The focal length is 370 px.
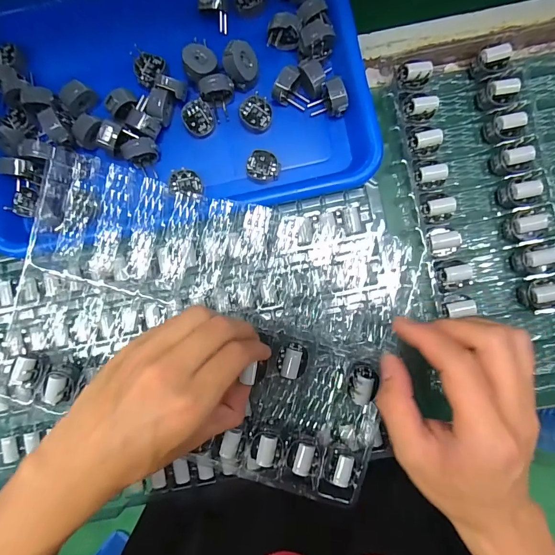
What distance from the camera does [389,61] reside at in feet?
0.989

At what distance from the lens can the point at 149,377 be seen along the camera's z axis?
0.205m

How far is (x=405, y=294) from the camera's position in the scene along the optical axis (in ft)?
0.979

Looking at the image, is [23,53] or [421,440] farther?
[23,53]

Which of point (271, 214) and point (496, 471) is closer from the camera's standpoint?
point (496, 471)

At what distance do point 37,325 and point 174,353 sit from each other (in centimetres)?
17.5

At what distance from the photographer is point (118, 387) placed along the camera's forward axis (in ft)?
0.690

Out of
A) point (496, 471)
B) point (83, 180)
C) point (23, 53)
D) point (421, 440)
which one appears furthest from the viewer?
point (23, 53)

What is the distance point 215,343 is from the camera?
222 mm

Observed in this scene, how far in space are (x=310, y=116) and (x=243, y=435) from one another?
0.269 metres

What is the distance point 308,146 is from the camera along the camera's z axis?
32.4 centimetres

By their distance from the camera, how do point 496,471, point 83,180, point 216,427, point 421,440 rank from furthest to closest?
point 83,180
point 216,427
point 421,440
point 496,471

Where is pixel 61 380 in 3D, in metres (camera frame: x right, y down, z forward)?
(-0.164, 0.078, 0.280)

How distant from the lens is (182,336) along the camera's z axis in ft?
0.721

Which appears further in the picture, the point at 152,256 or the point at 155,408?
the point at 152,256

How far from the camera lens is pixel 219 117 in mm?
319

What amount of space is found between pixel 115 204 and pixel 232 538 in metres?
0.268

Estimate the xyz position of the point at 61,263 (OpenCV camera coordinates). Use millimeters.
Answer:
(-177, -11, 302)

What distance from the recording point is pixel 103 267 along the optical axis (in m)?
0.300

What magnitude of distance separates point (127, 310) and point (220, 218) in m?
0.107

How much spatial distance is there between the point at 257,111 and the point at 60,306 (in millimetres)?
231

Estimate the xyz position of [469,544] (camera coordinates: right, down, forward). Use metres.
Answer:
(0.115, 0.160, 0.221)

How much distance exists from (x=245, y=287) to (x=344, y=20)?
9.14 inches
